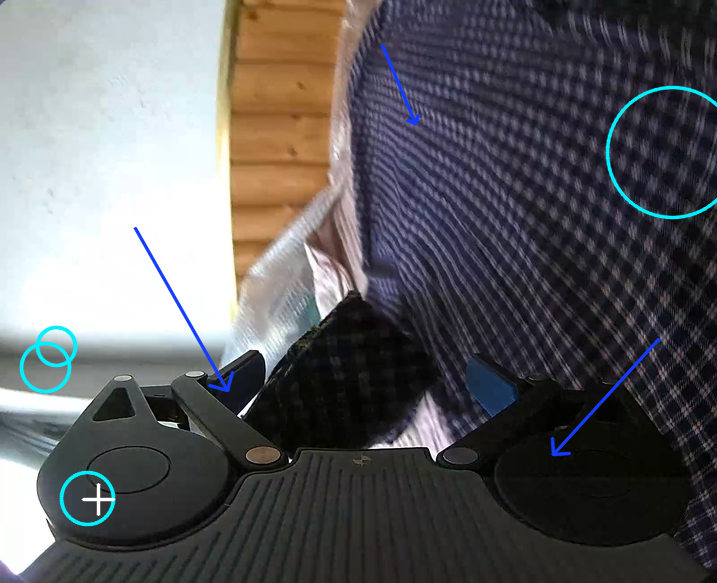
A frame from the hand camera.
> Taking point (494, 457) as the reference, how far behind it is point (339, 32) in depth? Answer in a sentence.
The depth of point (339, 32) exceeds that of point (494, 457) by 32.1 centimeters.
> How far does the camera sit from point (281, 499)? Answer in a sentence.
Seen from the camera, point (281, 499) lies at a depth of 4.9 centimeters.
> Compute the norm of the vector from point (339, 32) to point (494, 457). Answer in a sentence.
Between point (339, 32) and point (494, 457), the distance is 55.9 centimeters.
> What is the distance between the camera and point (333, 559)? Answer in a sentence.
The camera is separated from point (333, 559) by 3.8 centimeters.
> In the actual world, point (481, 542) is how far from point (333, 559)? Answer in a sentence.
The Euclidean distance from point (481, 542) to point (333, 559) measures 2.2 centimeters.
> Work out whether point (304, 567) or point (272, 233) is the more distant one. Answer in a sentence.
For point (304, 567) versus point (272, 233), the deeper object is point (272, 233).
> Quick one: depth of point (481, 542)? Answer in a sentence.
Looking through the camera, point (481, 542) is about 3.9 centimeters away.
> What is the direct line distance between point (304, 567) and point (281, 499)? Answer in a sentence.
Taking depth into account, point (304, 567) and point (281, 499) are 1.4 centimeters apart.
